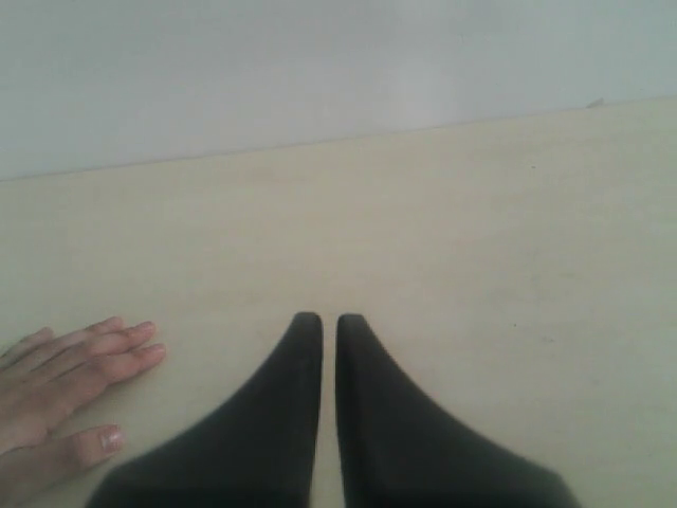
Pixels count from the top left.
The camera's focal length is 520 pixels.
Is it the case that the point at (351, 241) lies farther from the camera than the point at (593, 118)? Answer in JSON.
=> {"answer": false}
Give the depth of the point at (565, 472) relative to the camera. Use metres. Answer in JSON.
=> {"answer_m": 0.277}
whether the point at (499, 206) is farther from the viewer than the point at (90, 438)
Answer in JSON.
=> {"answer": true}
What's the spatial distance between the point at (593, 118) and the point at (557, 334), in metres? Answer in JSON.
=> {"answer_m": 0.372}
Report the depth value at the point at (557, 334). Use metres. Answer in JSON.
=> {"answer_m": 0.355}
